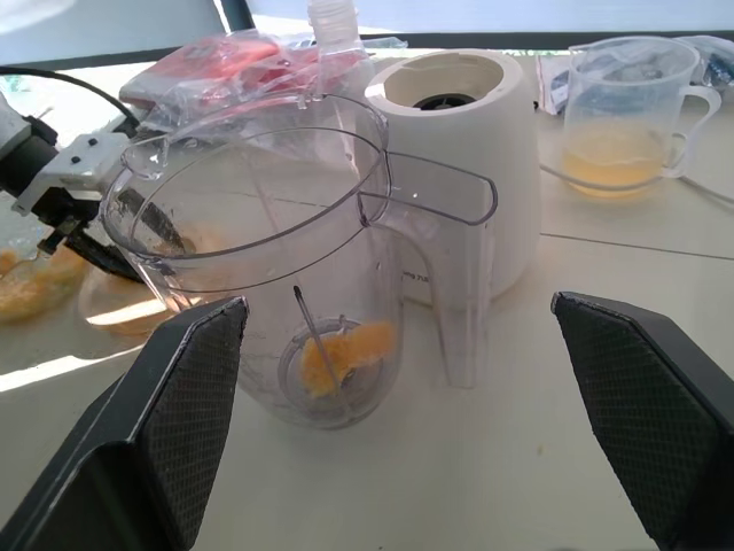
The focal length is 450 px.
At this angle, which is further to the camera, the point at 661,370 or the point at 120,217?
the point at 120,217

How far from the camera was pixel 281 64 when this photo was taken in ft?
2.04

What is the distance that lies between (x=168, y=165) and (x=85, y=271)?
278 mm

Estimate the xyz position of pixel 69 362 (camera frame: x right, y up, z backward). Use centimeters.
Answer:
(-24.0, -7.0, -36.7)

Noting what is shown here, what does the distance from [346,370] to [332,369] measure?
0.01 metres

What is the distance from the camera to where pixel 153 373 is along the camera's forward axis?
2.55 inches

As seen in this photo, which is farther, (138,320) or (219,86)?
(219,86)

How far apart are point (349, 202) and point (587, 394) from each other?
0.303ft

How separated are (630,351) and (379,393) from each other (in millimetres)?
219

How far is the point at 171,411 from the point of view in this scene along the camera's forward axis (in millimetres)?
63

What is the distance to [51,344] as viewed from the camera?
15.18 inches

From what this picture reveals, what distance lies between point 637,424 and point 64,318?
460 mm

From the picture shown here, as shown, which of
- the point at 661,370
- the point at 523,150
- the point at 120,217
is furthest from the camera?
the point at 523,150

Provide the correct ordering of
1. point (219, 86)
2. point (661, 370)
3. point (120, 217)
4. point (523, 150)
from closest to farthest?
1. point (661, 370)
2. point (120, 217)
3. point (523, 150)
4. point (219, 86)

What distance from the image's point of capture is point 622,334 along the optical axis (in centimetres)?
7.6

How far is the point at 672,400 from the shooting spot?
0.209ft

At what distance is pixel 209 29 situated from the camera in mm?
1002

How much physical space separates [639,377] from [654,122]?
1.167 feet

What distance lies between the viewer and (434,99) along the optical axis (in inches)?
11.87

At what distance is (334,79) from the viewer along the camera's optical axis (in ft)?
1.78

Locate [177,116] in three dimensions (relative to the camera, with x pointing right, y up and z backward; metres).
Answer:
(-0.255, 0.220, -0.617)

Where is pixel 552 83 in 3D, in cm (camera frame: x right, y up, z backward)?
(22.5, 23.0, -53.5)

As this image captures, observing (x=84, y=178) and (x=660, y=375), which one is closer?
(x=660, y=375)
